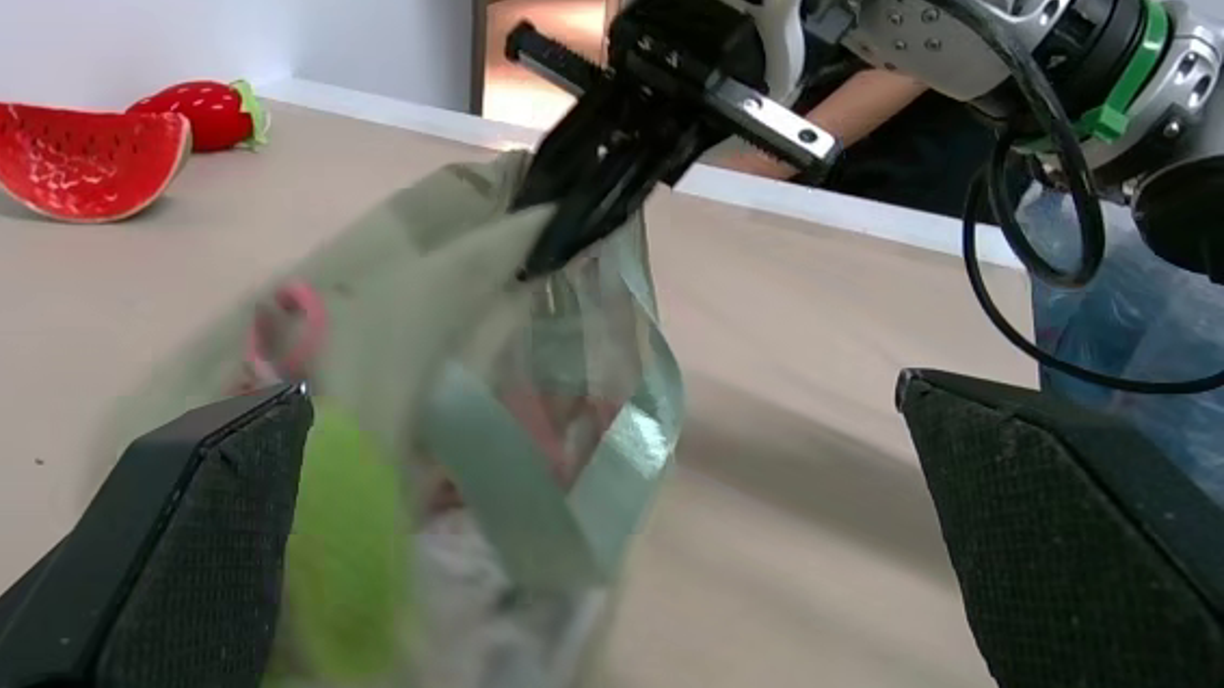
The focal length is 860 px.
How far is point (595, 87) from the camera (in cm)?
27.5
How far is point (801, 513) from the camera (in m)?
0.379
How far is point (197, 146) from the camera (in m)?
0.722
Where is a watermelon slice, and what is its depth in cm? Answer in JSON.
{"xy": [87, 167], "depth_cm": 58.9}
